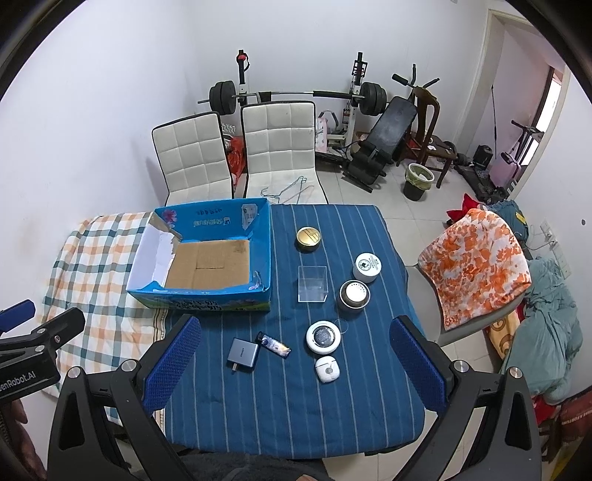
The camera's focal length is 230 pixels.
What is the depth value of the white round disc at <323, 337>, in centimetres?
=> Roughly 49.7cm from the viewpoint.
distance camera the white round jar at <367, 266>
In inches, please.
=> Roughly 23.0in.
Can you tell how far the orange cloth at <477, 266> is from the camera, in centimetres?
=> I'd estimate 65.1cm.
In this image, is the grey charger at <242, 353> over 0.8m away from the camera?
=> No.
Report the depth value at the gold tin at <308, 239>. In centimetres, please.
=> It's roughly 64.1cm from the lens.
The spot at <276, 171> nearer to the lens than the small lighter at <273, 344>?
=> No.
